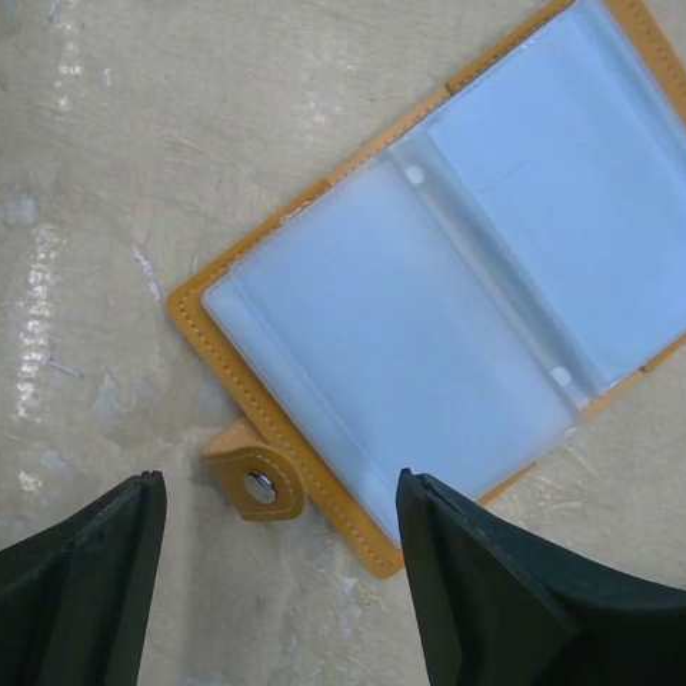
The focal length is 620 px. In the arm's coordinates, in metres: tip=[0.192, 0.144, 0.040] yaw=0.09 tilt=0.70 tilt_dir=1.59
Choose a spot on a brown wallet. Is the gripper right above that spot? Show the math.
Brown wallet: pixel (263, 460)
Spot straight below the gripper: (278, 496)
Gap right in the image ≈ -0.003 m
Gap up in the image ≈ 0.008 m
Image right, in the arm's axes = (cos(yaw), sin(yaw)) = (cos(0.09), sin(0.09)) = (0.996, 0.090)
Image up, in the arm's axes = (-sin(yaw), cos(yaw)) = (-0.090, 0.996)
Move = gap right * image right + gap up * image up = -0.003 * (0.996, 0.090) + 0.008 * (-0.090, 0.996) = (-0.004, 0.008) m
Target = tip + move = (0.192, 0.144) + (-0.004, 0.008) = (0.188, 0.152) m
Distance to move = sqrt((-0.004)^2 + 0.008^2) = 0.009 m
Lined up (within 0.02 m)? 0.009 < 0.02, so yes
